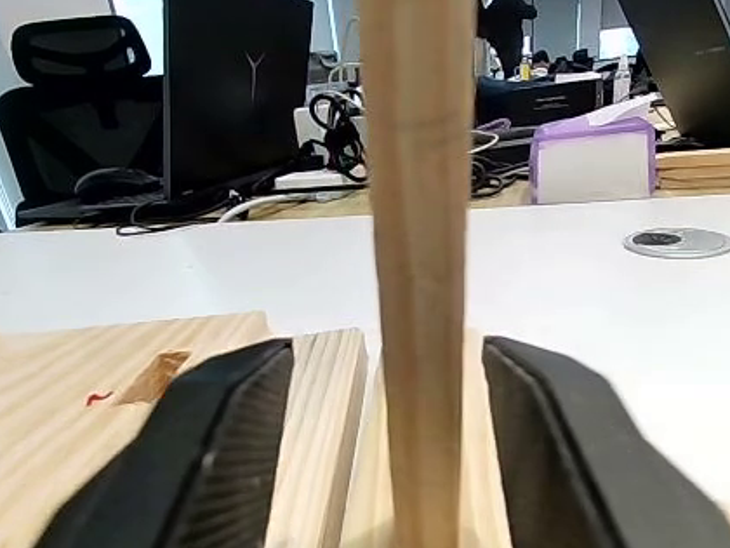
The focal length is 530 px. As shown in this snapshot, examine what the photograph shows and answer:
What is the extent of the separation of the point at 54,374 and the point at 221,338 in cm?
6.2

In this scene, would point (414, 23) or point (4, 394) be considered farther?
point (4, 394)

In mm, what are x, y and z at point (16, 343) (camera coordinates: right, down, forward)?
(-152, 31, 236)

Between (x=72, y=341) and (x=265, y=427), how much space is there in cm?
18.0

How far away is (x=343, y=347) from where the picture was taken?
195mm

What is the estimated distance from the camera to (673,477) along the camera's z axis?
0.06m

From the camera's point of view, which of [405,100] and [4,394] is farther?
[4,394]

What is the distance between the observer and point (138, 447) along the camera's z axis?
0.07 m

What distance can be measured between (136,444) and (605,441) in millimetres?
58

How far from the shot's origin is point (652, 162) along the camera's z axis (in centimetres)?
45.4

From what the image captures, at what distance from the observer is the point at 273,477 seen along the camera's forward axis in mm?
85

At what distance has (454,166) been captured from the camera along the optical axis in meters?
0.06

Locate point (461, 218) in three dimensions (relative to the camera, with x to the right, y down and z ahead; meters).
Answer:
(0.012, -0.007, 0.065)

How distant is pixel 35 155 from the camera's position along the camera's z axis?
4.705 ft

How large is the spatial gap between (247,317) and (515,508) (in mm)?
161

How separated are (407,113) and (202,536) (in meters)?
0.05

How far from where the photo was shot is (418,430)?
77 millimetres

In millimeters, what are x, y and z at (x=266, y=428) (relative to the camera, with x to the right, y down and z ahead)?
(-16, 25, 83)

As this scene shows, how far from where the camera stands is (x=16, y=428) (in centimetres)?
16.7

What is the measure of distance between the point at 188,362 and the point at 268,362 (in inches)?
5.06
